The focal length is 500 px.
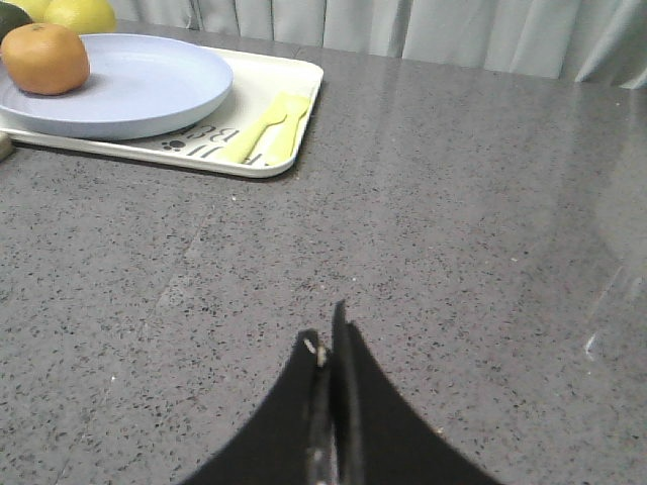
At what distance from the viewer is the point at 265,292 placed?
12.15 inches

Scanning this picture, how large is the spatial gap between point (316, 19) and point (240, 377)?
56.7 centimetres

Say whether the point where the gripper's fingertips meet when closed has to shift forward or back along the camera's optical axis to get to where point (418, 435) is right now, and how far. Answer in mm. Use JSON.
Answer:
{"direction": "back", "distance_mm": 45}

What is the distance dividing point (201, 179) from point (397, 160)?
0.592 ft

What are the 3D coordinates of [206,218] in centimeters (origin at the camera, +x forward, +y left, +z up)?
(36.1, 8.2, 0.9)

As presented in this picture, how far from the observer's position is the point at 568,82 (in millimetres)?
685

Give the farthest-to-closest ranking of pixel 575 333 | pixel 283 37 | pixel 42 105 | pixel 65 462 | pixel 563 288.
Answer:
pixel 283 37, pixel 42 105, pixel 563 288, pixel 575 333, pixel 65 462

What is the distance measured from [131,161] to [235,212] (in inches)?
4.45

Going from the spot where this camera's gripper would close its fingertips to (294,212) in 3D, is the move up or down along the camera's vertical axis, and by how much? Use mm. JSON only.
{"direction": "up", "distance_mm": 46}

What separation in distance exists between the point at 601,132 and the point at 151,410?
1.778 ft

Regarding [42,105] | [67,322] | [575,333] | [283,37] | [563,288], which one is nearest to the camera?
[67,322]

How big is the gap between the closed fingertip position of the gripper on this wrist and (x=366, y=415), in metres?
0.039

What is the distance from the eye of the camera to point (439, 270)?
34.2 cm

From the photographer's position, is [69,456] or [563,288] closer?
[69,456]

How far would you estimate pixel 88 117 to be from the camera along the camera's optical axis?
46.4cm

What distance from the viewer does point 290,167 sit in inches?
17.09

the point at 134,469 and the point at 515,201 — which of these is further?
the point at 515,201

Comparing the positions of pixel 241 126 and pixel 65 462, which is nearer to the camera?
pixel 65 462

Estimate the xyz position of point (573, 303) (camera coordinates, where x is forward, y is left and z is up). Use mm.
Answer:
(328, -166, -48)

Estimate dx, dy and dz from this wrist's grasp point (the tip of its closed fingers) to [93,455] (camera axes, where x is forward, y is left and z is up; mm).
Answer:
(104, 103, -67)

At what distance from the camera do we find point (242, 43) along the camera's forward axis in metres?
0.688

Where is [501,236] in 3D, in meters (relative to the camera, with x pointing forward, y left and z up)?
(0.380, -0.138, -0.005)

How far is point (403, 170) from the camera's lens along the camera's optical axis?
449 millimetres

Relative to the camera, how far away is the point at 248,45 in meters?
0.687

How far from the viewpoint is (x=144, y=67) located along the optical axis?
1.897ft

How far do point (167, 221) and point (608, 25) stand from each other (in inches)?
24.57

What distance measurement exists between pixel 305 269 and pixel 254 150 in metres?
0.158
